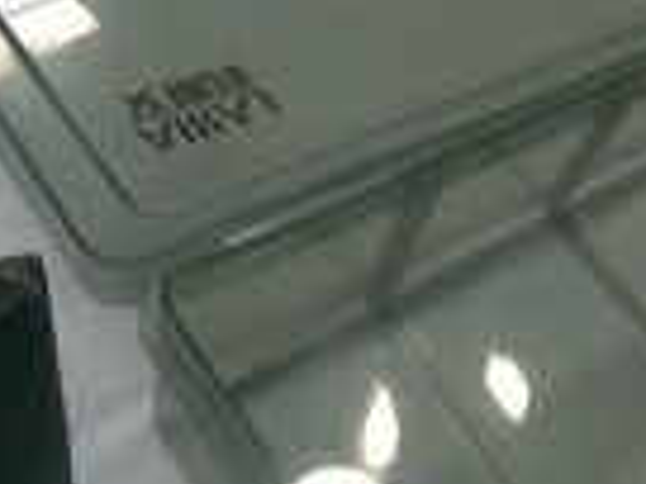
1. is the point at (144, 40) further away than 9.9 cm from cam
yes
2. Not the pixel distance, the real one: how far is the point at (325, 377) from the tray seen at (558, 339)?
4.9 cm
3. When you look at this picture and think about how far things are from the camera, which would you say is nearer, the point at (448, 419) or the point at (391, 49)?
the point at (448, 419)
